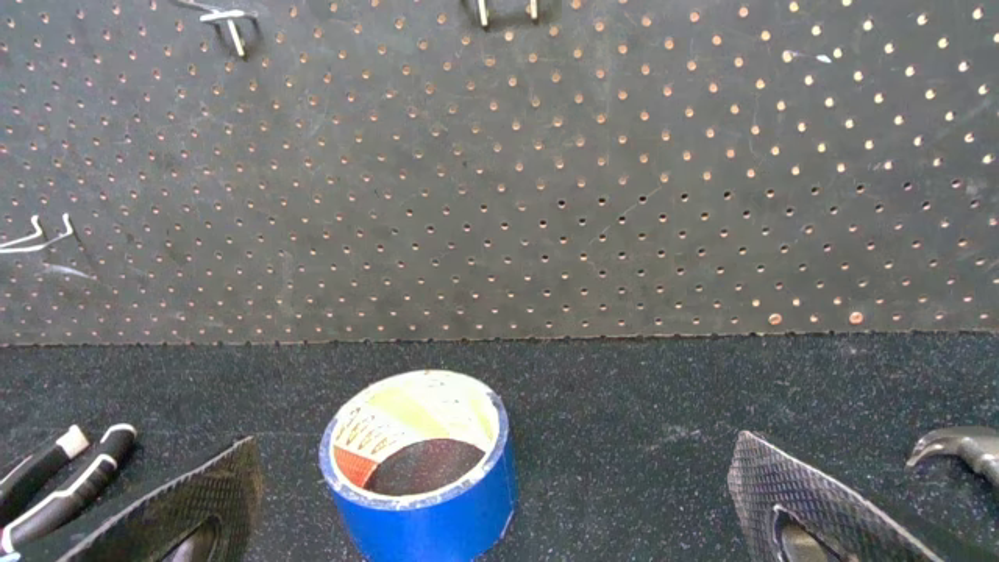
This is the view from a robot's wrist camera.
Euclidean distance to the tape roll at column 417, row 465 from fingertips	21 cm.
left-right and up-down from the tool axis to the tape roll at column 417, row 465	Left: 5 cm / down: 15 cm.
